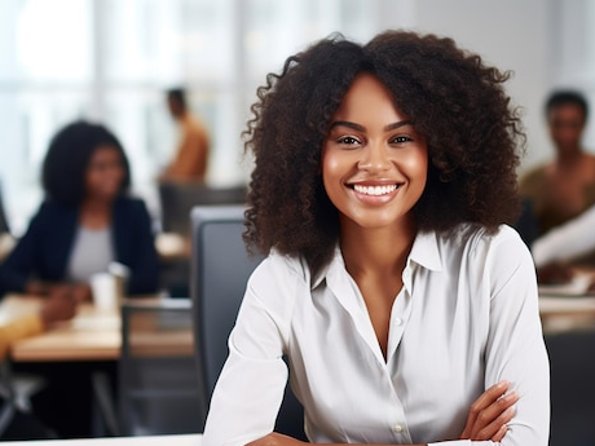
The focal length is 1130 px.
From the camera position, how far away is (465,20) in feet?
21.3

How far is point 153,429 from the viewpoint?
9.10 feet

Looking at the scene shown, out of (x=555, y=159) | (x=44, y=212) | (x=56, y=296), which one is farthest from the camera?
(x=555, y=159)

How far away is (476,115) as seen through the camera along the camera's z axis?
1.65m

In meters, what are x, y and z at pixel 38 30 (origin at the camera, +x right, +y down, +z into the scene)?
(-1.65, -1.23, 7.14)

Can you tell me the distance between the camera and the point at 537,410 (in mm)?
1585

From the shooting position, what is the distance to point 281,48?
299 inches

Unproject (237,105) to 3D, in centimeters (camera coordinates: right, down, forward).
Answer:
(-40, -79, 755)

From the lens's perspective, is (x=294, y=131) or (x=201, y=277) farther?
(x=201, y=277)

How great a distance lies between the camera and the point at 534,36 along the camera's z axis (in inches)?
258

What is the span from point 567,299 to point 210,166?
5530mm

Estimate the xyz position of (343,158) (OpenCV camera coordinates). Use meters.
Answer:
(0.07, -0.09, 1.62)

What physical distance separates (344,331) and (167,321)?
3.11 ft

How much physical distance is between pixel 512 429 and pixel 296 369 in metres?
0.34

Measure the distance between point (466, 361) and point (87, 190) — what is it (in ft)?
8.12

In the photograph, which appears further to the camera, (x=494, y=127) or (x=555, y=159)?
(x=555, y=159)

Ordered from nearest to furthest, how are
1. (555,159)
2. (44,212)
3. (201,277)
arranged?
(201,277)
(44,212)
(555,159)

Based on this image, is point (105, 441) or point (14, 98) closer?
point (105, 441)

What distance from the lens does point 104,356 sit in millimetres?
2874

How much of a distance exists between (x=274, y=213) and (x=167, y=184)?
11.9 feet

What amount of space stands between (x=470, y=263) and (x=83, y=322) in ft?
5.50

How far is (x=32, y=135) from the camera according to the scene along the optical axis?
7104mm

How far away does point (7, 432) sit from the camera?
8.92 feet
